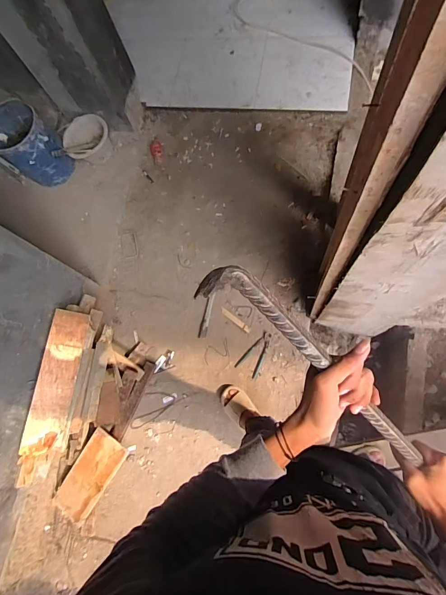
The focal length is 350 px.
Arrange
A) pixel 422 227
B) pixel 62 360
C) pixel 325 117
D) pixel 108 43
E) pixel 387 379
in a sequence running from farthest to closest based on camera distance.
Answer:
pixel 387 379 → pixel 325 117 → pixel 108 43 → pixel 62 360 → pixel 422 227

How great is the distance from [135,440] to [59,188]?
57.04 inches

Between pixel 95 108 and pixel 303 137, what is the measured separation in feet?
3.859

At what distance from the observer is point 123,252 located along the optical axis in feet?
6.321

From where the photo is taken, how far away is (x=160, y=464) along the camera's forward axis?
1.614 meters

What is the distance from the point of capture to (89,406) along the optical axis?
149.2 centimetres

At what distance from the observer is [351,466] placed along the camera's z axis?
555mm

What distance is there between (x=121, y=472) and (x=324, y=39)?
264.3 centimetres

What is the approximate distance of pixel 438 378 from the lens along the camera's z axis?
200.7 centimetres

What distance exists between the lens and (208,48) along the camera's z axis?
2.253 m

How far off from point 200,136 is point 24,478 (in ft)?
6.381

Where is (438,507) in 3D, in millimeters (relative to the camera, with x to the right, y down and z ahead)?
(330, 323, 534)

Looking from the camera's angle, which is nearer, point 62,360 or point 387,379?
point 62,360

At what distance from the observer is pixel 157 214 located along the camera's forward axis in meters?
2.016

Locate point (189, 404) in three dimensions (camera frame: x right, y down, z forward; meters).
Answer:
(-0.159, 0.510, 1.663)

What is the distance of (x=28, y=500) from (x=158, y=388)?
27.38 inches

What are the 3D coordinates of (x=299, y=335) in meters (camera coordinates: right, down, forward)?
(0.086, 0.042, 0.388)

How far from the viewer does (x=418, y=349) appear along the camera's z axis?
2034mm

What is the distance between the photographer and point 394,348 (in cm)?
239.1

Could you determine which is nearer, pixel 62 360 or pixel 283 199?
pixel 62 360

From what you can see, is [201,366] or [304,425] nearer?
[304,425]

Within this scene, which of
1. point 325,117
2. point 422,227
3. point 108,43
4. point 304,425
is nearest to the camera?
point 304,425

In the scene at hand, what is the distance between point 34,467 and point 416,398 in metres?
1.943
